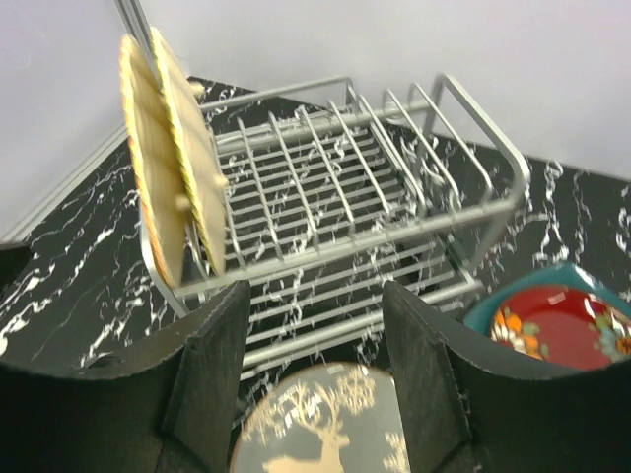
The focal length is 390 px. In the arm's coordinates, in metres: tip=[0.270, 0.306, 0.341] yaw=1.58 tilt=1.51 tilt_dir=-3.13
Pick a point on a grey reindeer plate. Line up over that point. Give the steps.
Grey reindeer plate: pixel (329, 419)
Spot straight below the gripper: (335, 436)
Error right in the image ≈ -0.006 m
Error up in the image ≈ 0.016 m
Image right, in the arm's axes = (cos(yaw), sin(yaw)) = (cos(1.58), sin(1.58)) = (-0.009, 1.000)
Image up, in the arm's axes = (-sin(yaw), cos(yaw)) = (-1.000, -0.009)
Move = error right × image right + error up × image up = -0.006 × (-0.009, 1.000) + 0.016 × (-1.000, -0.009) = (-0.016, -0.006) m
Goal = tip + move = (0.270, 0.306) + (-0.016, -0.006) = (0.254, 0.300) m
Length of the move = √((-0.016)² + (-0.006)²) = 0.017 m
Lined up before moving (within 0.02 m)? 0.017 < 0.02, so yes
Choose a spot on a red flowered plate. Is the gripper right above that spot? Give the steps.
Red flowered plate: pixel (557, 324)
Spot straight below the gripper: (335, 436)
Error right in the image ≈ 0.248 m
Error up in the image ≈ 0.104 m
Image right, in the arm's axes = (cos(yaw), sin(yaw)) = (cos(1.58), sin(1.58)) = (-0.009, 1.000)
Image up, in the arm's axes = (-sin(yaw), cos(yaw)) = (-1.000, -0.009)
Move = error right × image right + error up × image up = 0.248 × (-0.009, 1.000) + 0.104 × (-1.000, -0.009) = (-0.106, 0.247) m
Goal = tip + move = (0.270, 0.306) + (-0.106, 0.247) = (0.164, 0.553) m
Length of the move = √((-0.106)² + 0.247²) = 0.269 m
Lined up (within 0.02 m)? 0.269 ≥ 0.02, so no
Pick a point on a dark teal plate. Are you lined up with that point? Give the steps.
Dark teal plate: pixel (568, 275)
Spot straight below the gripper: (335, 436)
Error right in the image ≈ 0.278 m
Error up in the image ≈ 0.161 m
Image right, in the arm's axes = (cos(yaw), sin(yaw)) = (cos(1.58), sin(1.58)) = (-0.009, 1.000)
Image up, in the arm's axes = (-sin(yaw), cos(yaw)) = (-1.000, -0.009)
Move = error right × image right + error up × image up = 0.278 × (-0.009, 1.000) + 0.161 × (-1.000, -0.009) = (-0.164, 0.277) m
Goal = tip + move = (0.270, 0.306) + (-0.164, 0.277) = (0.106, 0.583) m
Length of the move = √((-0.164)² + 0.277²) = 0.322 m
Lined up (within 0.02 m)? 0.322 ≥ 0.02, so no
